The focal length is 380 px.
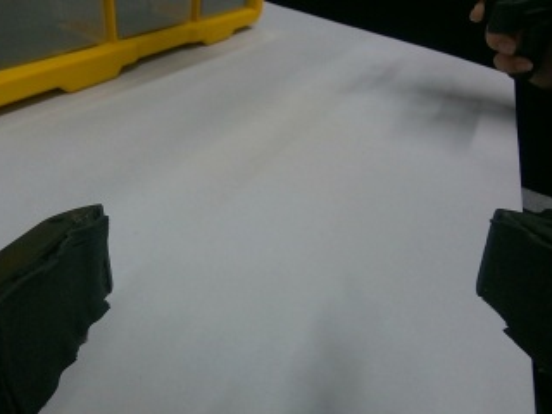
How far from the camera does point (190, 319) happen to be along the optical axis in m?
0.161

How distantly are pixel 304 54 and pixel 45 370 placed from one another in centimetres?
46.3

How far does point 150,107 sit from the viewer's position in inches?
11.72

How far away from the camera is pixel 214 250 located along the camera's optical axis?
194mm

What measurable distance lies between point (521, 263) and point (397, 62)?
48.4cm

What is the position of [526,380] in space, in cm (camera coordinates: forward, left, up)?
(17.2, -11.3, -7.8)

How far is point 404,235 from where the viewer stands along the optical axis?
0.234 m

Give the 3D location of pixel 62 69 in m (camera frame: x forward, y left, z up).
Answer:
(0.275, 0.162, 0.104)

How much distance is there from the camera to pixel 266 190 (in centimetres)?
24.2

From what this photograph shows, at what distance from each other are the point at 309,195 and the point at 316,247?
46 millimetres

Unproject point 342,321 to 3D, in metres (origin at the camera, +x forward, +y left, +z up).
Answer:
(0.177, -0.031, -0.054)

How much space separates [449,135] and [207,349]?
12.13 inches

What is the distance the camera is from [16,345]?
5.8 centimetres

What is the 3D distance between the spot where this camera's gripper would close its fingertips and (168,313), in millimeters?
80

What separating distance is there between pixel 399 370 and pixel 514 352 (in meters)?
0.063

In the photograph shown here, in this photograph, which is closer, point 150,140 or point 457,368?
point 457,368

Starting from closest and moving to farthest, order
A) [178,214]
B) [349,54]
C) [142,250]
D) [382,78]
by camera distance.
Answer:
[142,250] → [178,214] → [382,78] → [349,54]

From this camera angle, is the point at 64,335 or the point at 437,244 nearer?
the point at 64,335

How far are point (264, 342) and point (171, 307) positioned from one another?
4.4 centimetres

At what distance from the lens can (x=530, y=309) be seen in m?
0.077

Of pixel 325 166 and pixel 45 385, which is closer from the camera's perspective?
pixel 45 385

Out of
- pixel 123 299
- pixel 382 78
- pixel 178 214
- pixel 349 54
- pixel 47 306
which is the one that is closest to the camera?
pixel 47 306

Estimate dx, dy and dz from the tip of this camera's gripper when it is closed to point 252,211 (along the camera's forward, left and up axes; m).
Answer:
(0.110, 0.018, 0.005)

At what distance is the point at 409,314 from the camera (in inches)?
7.39

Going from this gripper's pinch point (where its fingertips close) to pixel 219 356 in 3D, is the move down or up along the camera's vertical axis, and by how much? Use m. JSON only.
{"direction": "down", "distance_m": 0.053}

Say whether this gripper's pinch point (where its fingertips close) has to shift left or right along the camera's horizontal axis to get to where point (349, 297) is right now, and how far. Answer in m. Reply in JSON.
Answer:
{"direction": "right", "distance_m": 0.032}

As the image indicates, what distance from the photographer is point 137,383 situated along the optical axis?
13.6 centimetres
